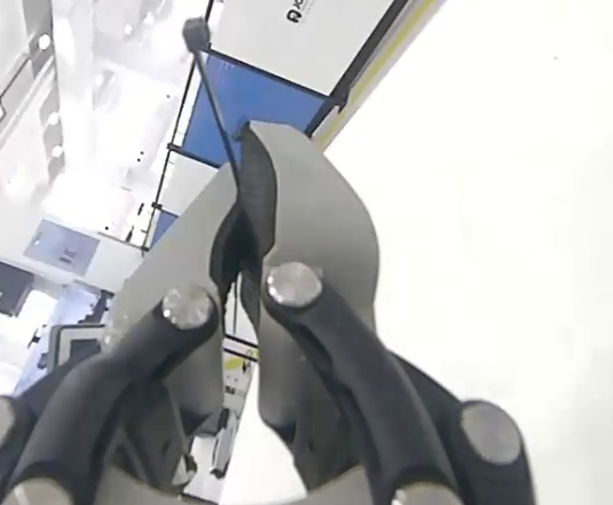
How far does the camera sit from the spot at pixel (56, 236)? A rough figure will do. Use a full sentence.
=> The spot at pixel (56, 236) has a depth from the camera of 5.7 m.
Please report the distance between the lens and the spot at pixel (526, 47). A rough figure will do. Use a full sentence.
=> From the look of it, the spot at pixel (526, 47) is 0.4 m from the camera.
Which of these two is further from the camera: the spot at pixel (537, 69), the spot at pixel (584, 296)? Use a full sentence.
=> Given the spot at pixel (537, 69) and the spot at pixel (584, 296), the farther one from the lens is the spot at pixel (537, 69).
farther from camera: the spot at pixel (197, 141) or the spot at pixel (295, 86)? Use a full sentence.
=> Measured from the camera, the farther of the spot at pixel (197, 141) and the spot at pixel (295, 86) is the spot at pixel (197, 141).
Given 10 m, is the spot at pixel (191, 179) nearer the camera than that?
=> Yep.
